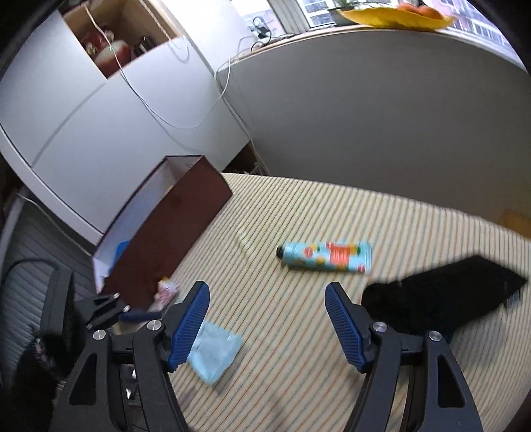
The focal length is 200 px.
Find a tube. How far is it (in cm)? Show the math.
Location: (326, 257)
Edges: (324, 242), (324, 271)
Size in the image = 271 - 242 = 29 px
Physical size ≈ 3.1 cm
Depth = focal length * physical size / size in the image = 200 * 3.1 / 29 = 21.4 cm
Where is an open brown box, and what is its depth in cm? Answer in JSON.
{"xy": [166, 226], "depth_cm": 29.3}
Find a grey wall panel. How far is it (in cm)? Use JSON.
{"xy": [364, 116], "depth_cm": 41.5}
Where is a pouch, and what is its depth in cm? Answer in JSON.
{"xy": [215, 352], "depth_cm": 19.4}
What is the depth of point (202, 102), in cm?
55.5
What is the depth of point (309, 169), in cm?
70.9
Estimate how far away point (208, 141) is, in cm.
62.3
